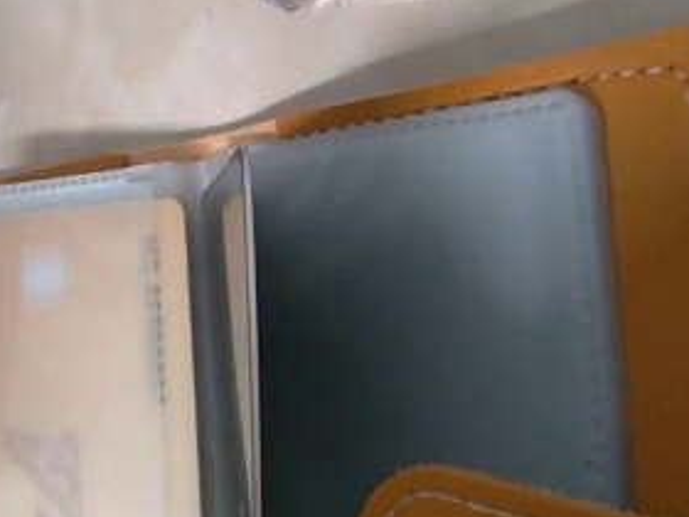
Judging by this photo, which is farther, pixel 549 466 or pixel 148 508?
pixel 148 508

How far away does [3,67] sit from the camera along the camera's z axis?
18.6 cm

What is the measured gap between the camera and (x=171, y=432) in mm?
142

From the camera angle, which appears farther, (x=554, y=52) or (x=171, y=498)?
(x=171, y=498)

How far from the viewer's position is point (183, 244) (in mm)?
141

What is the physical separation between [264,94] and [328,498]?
0.06 meters

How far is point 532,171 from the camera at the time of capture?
0.317 ft

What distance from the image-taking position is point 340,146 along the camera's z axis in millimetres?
114

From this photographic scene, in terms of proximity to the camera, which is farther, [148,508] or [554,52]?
[148,508]

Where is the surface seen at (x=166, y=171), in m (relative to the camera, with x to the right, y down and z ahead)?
(-0.027, -0.013, 0.142)

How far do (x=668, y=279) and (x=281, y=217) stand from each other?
5.0cm

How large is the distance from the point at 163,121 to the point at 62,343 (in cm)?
3.9

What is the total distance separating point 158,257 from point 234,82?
2.8 cm

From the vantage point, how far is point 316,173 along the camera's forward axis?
4.60 inches

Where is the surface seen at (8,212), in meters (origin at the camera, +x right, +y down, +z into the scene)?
(-0.054, -0.007, 0.153)

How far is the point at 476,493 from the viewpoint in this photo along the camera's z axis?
89mm

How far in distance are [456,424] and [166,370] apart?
5.4 centimetres

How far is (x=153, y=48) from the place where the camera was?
0.15 meters

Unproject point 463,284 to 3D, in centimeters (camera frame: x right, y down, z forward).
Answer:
(1.2, 0.3, 10.4)

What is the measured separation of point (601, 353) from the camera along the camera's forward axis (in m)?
0.09
